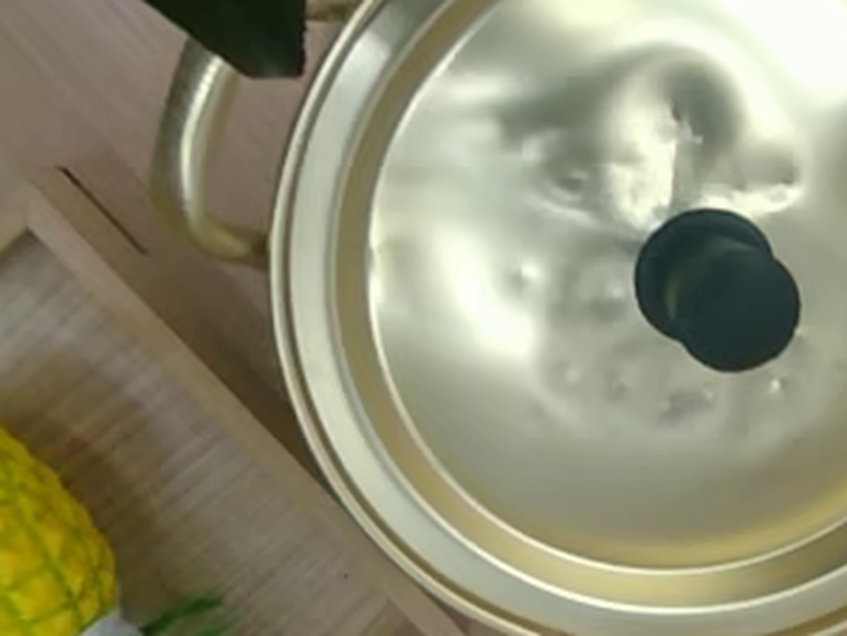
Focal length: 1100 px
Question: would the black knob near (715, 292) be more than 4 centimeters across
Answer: No

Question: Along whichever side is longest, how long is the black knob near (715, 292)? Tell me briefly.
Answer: Best guess, 3.4 centimeters.

